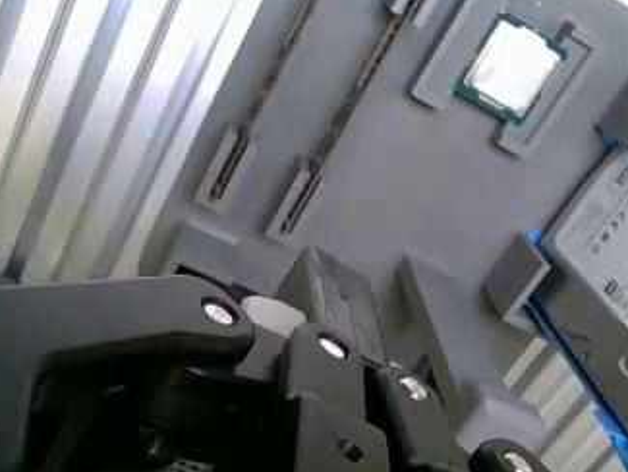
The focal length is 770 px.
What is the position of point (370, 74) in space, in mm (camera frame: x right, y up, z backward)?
(24, 68, -339)

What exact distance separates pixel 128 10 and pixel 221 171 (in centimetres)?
7.9

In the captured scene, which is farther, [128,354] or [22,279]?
[22,279]

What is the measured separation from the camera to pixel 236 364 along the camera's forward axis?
0.352ft

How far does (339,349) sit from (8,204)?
29.3cm

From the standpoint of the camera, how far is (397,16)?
1.087 feet

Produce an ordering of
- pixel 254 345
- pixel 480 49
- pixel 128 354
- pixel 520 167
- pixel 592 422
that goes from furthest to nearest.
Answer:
pixel 592 422 > pixel 520 167 > pixel 480 49 > pixel 254 345 > pixel 128 354

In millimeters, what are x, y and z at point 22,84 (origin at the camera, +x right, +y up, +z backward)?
(-131, 67, -347)

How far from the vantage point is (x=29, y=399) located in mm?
76

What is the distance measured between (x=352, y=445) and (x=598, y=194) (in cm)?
29.3

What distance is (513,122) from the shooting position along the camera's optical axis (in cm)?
35.3

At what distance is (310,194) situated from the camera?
0.351 metres

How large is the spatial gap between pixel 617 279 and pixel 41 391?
282mm

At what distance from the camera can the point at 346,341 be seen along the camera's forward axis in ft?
0.406

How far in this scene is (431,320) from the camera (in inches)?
12.82

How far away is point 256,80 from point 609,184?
0.540ft

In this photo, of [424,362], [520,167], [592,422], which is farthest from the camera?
[592,422]

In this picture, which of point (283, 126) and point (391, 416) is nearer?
point (391, 416)

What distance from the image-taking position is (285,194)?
14.46 inches

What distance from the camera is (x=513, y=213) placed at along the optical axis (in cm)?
37.9

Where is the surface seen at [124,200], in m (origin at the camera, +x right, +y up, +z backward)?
(-0.091, 0.017, -0.370)

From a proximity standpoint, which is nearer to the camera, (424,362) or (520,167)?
(520,167)

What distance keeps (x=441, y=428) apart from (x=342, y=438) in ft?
0.085
